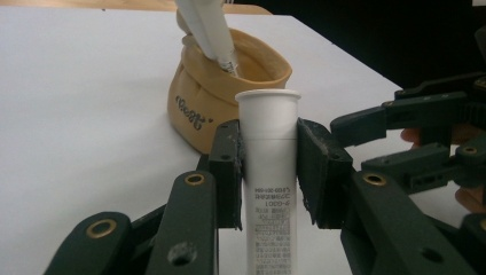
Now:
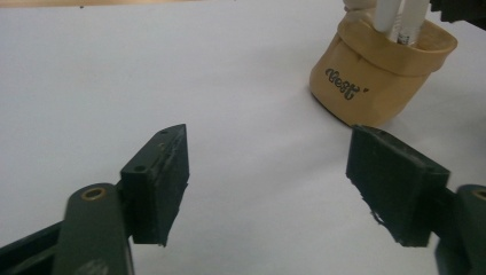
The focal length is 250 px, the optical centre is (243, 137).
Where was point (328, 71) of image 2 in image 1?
[177, 99]
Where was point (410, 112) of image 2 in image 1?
hidden
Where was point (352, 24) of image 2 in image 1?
[189, 50]
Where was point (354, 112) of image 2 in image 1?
[206, 143]
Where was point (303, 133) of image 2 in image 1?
[150, 169]
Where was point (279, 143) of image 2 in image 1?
[114, 186]
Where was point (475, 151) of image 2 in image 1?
hidden
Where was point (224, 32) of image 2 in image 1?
[78, 49]
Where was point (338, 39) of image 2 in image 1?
[181, 65]
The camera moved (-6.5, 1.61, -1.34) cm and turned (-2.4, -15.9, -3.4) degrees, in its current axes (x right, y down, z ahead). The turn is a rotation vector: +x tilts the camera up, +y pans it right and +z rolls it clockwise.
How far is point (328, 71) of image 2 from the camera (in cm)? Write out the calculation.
Match in image 1: (177, 99)
Lens distortion: small
Without the rotation = (177, 99) rotated by (2.4, 15.9, 3.4) degrees = (250, 88)
Shift in x = 250 - 328 = -78 px
Pixels from centre = 250 - 243 = 7 px
Depth = (focal length * move right - pixels from centre * move ahead) / shift = (250 * (-6.5) - 7 * (-1.34)) / (-78) = (-1625 - (-9.38)) / (-78) = -1615.62 / (-78) = 20.7 cm
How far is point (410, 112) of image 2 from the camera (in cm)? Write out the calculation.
Match in image 1: hidden, so can't triangulate
Depth by eye ≈ 24.2 cm
